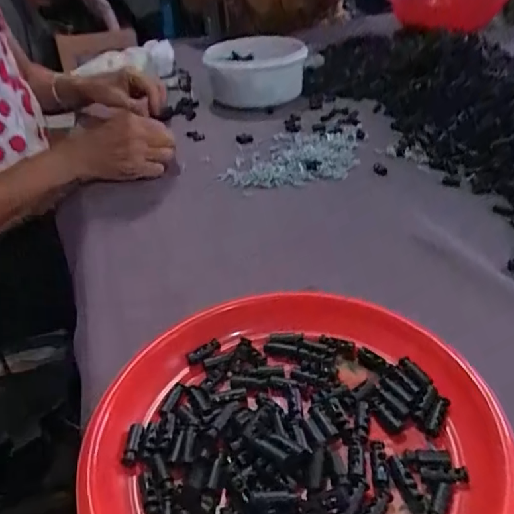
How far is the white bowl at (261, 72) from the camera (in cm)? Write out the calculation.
Opposite edges: (202, 57), (306, 57)
Physical size: about 18.2 cm
Size in pixels = 306 - 202 = 104 px
Focal length: about 510 px
Distance = focal length * physical size / size in pixels = 510 * 18.2 / 104 = 89.2 cm
